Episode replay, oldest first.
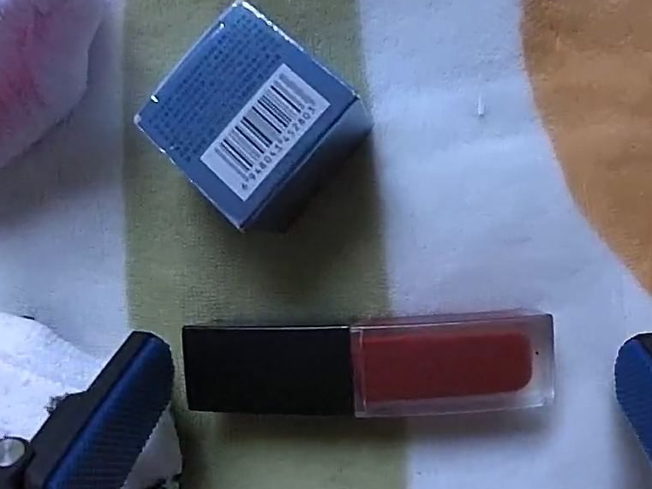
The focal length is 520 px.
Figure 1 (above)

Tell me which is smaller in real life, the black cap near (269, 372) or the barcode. barcode
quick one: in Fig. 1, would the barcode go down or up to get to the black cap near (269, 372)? down
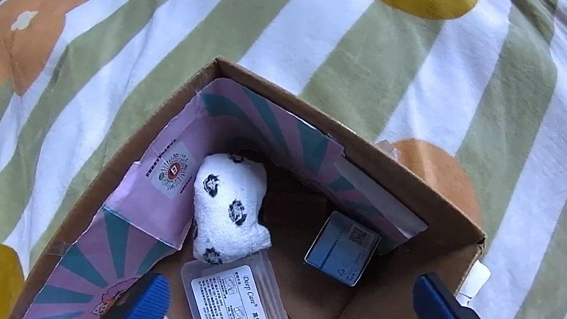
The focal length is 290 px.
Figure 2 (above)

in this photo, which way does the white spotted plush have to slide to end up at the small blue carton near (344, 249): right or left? right
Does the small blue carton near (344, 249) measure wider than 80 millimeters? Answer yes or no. No
